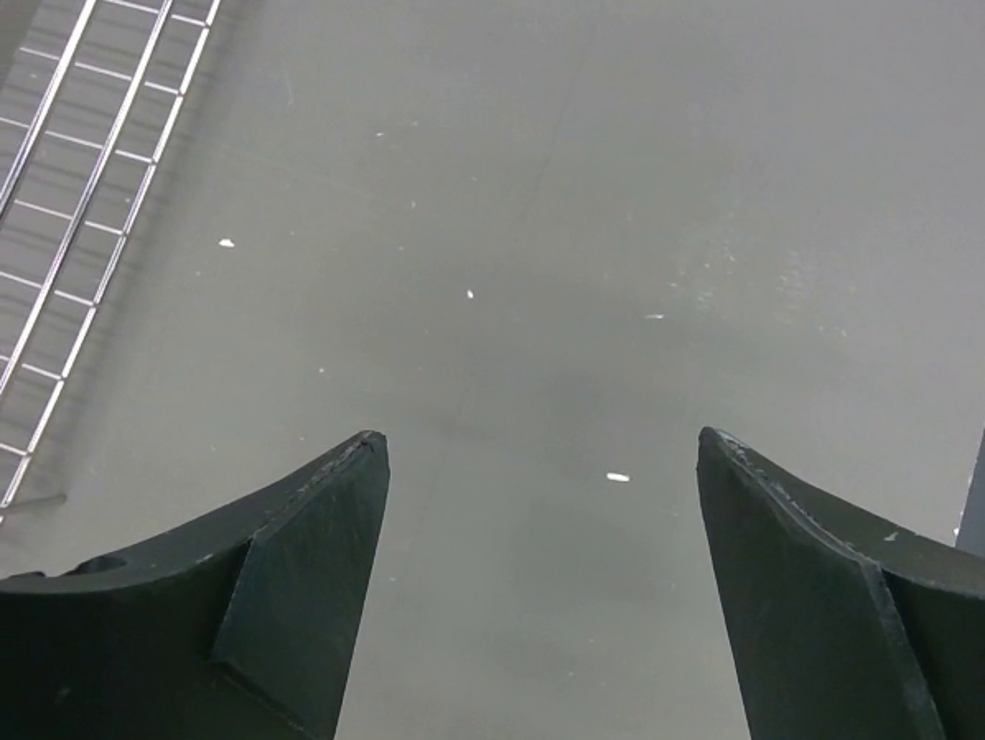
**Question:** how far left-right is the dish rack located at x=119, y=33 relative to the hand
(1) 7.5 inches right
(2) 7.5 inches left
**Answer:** 2

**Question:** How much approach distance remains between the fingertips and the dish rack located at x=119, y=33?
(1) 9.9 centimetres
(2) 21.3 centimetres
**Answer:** 2

